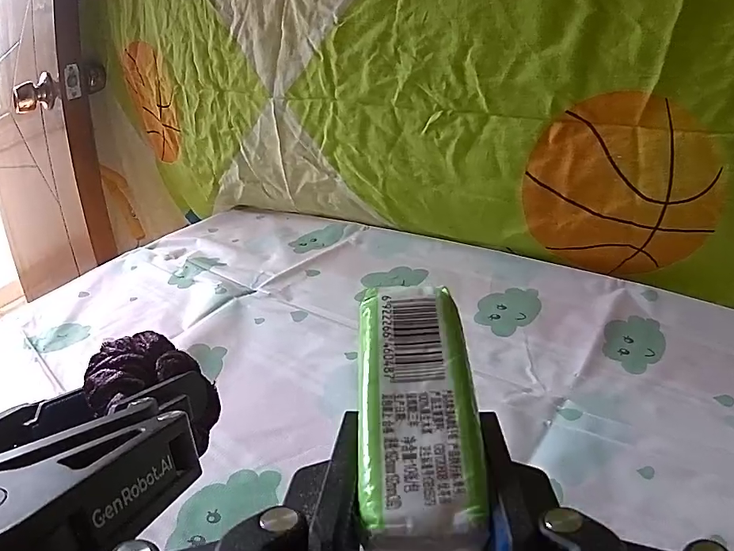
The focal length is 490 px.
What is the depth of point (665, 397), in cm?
25.0
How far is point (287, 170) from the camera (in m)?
0.471
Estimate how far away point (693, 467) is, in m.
0.201
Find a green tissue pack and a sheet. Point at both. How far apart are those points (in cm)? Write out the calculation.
Green tissue pack: pixel (420, 454), depth ~ 9.2 cm
Sheet: pixel (676, 418), depth ~ 23.3 cm
Difference in the image plane ~ 14.5 cm
Depth difference = 23.3 - 9.2 = 14.1 cm
Total distance = sqrt(difference in the image plane**2 + depth difference**2) = sqrt(14.5**2 + 14.1**2) = 20.2 cm
